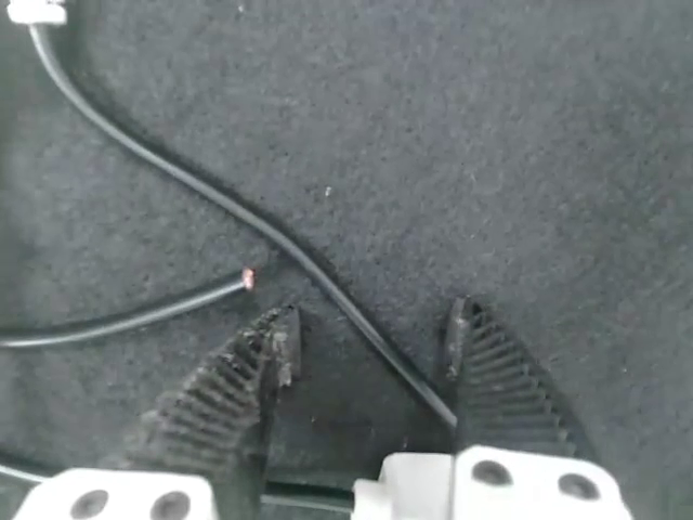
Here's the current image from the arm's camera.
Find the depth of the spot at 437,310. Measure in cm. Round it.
13
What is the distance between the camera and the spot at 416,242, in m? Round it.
0.12
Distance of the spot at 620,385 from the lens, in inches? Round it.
5
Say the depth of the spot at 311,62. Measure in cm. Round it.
12
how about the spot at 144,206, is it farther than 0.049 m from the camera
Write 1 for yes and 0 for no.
1
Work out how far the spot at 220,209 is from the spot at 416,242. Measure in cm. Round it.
5
